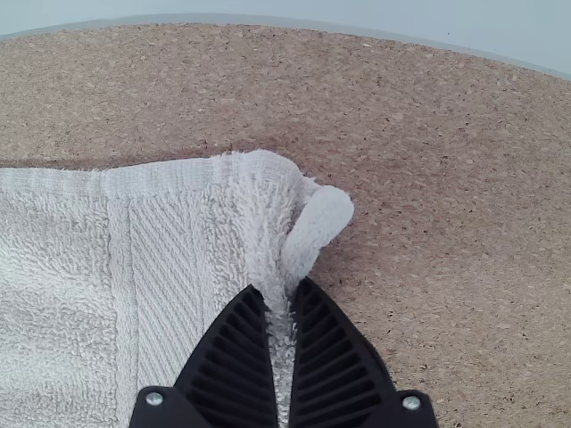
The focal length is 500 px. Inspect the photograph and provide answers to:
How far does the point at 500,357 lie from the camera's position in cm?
12.1

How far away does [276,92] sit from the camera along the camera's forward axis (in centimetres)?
12.7

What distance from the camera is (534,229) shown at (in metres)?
0.122

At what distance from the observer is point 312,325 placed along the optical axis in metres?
0.119

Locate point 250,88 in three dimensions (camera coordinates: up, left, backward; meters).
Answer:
(0.037, 0.011, -0.128)

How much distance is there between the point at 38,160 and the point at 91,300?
0.046 meters

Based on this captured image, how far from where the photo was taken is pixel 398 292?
0.123 metres

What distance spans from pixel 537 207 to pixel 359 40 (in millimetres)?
69

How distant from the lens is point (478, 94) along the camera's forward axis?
4.94 inches

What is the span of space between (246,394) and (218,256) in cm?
3.8

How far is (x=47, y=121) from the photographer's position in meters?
0.130

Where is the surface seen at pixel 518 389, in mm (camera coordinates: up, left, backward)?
(-47, -65, -120)

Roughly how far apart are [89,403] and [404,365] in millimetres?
90

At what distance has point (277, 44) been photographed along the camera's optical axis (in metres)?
0.128

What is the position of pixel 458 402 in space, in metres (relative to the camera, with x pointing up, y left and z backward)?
(-0.049, -0.046, -0.120)

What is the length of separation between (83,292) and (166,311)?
2.6cm

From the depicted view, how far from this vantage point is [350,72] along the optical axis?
0.417 ft

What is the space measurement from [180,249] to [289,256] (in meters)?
0.029
